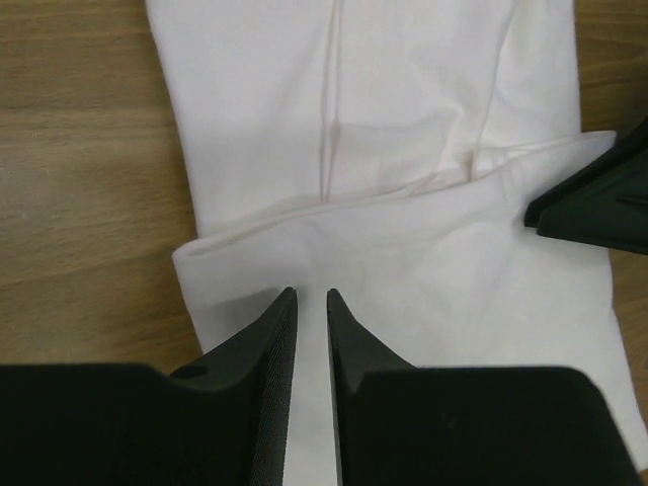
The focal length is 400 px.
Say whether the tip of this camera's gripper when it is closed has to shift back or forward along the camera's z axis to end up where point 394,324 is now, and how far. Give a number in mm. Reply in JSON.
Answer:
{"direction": "forward", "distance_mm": 35}

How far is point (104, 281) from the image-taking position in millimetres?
147

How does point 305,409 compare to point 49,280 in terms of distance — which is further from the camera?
point 305,409

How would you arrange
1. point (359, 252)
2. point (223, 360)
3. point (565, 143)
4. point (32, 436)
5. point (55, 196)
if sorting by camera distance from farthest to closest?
point (565, 143) > point (359, 252) > point (55, 196) > point (223, 360) > point (32, 436)

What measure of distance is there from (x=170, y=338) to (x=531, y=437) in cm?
15.1

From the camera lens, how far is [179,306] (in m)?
0.157

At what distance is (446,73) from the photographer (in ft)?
0.599

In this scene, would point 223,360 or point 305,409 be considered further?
point 305,409

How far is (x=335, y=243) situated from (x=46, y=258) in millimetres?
107

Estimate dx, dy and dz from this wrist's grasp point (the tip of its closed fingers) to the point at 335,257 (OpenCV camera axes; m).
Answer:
(0.010, -0.015, 0.020)

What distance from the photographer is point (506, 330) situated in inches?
8.25

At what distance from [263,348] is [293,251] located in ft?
0.250

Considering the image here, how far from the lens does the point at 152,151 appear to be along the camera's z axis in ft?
0.479

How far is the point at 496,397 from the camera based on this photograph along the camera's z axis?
0.106ft

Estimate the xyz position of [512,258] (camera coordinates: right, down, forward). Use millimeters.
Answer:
(97, 6, 206)

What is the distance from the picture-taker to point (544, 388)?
1.29 inches

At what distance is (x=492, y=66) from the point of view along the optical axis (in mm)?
190

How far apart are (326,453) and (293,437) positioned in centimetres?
2.0

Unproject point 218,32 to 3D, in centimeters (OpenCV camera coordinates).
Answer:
(-4.0, -8.0, 14.6)

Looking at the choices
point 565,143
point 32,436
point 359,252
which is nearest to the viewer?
point 32,436

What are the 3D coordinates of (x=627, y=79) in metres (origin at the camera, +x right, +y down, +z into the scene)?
(0.172, -0.096, 0.224)

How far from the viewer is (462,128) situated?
186mm

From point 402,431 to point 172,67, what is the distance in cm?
14.8

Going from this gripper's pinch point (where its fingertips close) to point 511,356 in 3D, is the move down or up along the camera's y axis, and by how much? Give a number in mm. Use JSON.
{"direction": "down", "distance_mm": 40}

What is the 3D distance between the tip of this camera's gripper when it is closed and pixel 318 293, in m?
0.021

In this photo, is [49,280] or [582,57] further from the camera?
[582,57]

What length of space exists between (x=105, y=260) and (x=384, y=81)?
0.134m
